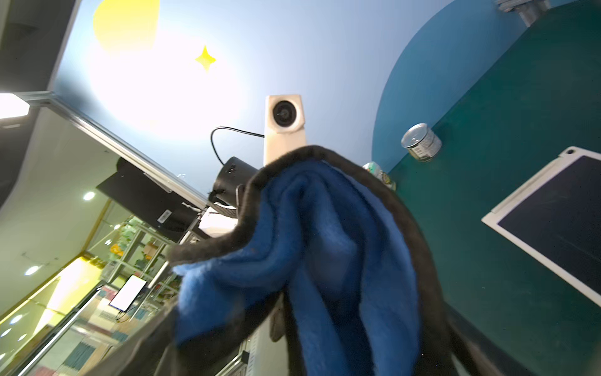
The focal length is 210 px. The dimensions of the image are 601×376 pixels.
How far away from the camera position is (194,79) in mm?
613

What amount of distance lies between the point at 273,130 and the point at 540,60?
64.7cm

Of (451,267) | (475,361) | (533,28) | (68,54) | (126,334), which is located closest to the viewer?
(475,361)

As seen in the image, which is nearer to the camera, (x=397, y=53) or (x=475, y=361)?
(x=475, y=361)

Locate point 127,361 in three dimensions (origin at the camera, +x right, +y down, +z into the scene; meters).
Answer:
(-0.049, 0.049, 0.060)

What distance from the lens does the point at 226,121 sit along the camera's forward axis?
0.65 m

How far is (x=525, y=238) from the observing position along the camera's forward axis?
304mm

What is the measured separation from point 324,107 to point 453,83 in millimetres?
364

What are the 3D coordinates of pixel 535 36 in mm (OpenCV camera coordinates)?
(567, -313, 507)

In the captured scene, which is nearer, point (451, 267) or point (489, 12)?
point (451, 267)

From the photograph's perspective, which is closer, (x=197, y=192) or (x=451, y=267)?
(x=451, y=267)

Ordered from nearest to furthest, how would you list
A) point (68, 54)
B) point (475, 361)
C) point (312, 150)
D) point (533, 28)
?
point (475, 361), point (312, 150), point (533, 28), point (68, 54)

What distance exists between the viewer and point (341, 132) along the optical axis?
65.6cm

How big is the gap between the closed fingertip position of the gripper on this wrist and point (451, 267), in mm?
382

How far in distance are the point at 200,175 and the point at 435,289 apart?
0.76m

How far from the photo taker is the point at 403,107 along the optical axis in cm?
62.3

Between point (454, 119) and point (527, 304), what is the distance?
0.44 meters

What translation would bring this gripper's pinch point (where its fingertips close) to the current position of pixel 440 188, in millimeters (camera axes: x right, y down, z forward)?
(313, -25, 379)

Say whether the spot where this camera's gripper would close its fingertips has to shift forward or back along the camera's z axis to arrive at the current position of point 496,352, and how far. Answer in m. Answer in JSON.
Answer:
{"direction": "forward", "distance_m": 0.166}

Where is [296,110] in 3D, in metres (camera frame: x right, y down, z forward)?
(-0.003, -0.051, 0.174)

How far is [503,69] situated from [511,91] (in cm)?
10.3

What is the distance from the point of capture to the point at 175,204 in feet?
2.64

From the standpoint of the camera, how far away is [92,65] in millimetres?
606

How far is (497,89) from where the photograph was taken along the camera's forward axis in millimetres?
508

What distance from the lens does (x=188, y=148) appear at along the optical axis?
2.248 ft

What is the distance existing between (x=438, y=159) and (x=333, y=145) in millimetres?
284

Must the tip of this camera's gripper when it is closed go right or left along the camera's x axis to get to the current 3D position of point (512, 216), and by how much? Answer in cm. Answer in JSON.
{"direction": "right", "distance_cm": 33.4}
